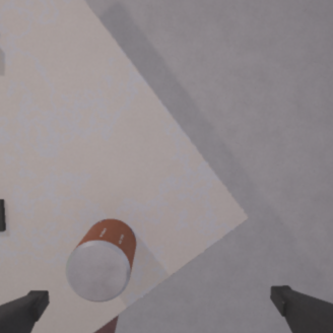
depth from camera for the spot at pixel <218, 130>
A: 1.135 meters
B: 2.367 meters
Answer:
A: 1.135 meters
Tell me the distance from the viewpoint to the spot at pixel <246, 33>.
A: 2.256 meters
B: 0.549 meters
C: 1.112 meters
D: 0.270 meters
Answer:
C: 1.112 meters
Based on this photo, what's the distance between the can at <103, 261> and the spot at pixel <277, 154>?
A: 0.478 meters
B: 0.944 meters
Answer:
B: 0.944 meters
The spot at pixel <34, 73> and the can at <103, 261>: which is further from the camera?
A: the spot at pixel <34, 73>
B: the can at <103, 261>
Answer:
A: the spot at pixel <34, 73>
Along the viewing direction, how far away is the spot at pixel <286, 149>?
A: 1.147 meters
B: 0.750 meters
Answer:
A: 1.147 meters
